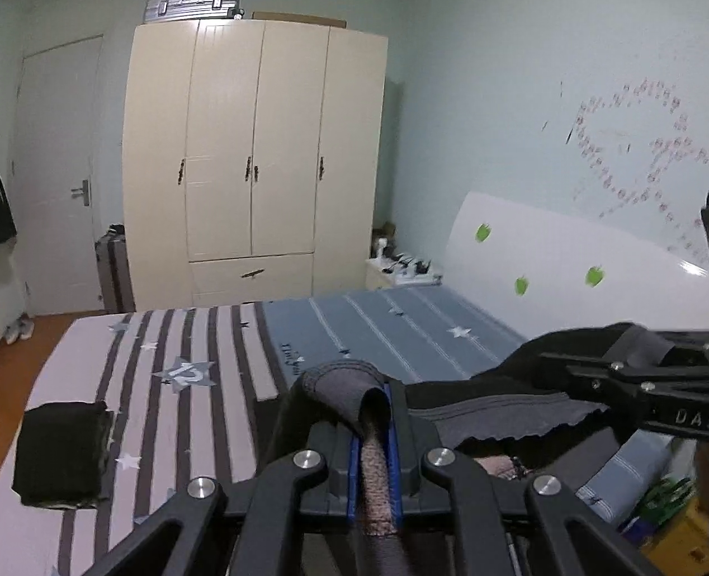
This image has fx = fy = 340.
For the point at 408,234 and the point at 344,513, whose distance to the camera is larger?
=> the point at 408,234
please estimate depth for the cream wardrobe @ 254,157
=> 1.76 meters
